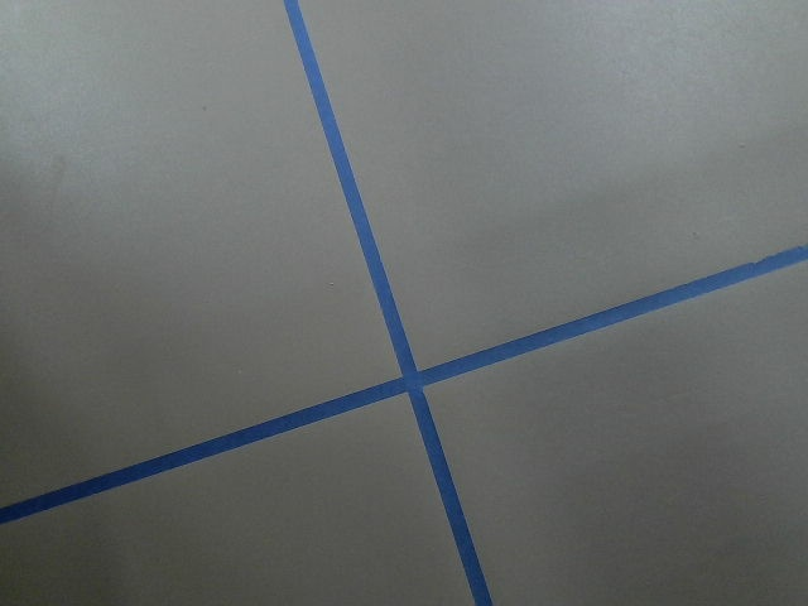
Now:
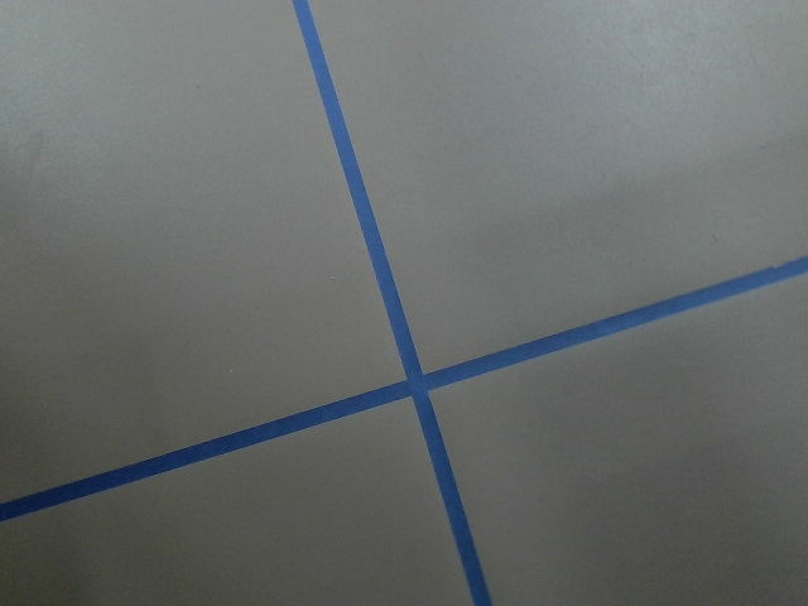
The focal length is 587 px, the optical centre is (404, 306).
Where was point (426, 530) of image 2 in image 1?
[422, 519]
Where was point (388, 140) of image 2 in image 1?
[381, 152]
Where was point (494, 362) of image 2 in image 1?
[484, 359]
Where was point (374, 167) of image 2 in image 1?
[368, 177]
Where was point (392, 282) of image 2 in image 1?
[386, 285]
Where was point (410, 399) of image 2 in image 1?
[406, 395]
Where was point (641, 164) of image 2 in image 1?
[624, 167]
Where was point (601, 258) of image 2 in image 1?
[586, 257]
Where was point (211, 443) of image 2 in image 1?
[220, 440]
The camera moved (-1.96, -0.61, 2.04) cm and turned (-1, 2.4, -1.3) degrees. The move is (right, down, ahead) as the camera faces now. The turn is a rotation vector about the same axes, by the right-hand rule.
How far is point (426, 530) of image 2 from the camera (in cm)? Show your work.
In image 1: (422, 519)
Lens distortion: small
With the camera's turn undone = (422, 519) rotated by (1, -2.4, 1.3) degrees = (393, 508)
Disparity in x = 393 − 426 = -33 px
Pixels from centre = 393 − 404 = -11 px
Depth = (focal length × move right − pixels from centre × move ahead) ÷ disparity = (587 × (-1.96) − (-11) × 2.04) ÷ (-33) = (-1150.52 − (-22.44)) ÷ (-33) = -1128.08 ÷ (-33) = 34.2 cm
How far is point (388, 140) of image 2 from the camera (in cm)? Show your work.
In image 1: (381, 152)
Lens distortion: small
With the camera's turn undone = (381, 152) rotated by (1, -2.4, 1.3) degrees = (360, 140)
Disparity in x = 360 − 388 = -28 px
Pixels from centre = 360 − 404 = -44 px
Depth = (focal length × move right − pixels from centre × move ahead) ÷ disparity = (587 × (-1.96) − (-44) × 2.04) ÷ (-28) = (-1150.52 − (-89.76)) ÷ (-28) = -1060.76 ÷ (-28) = 37.9 cm
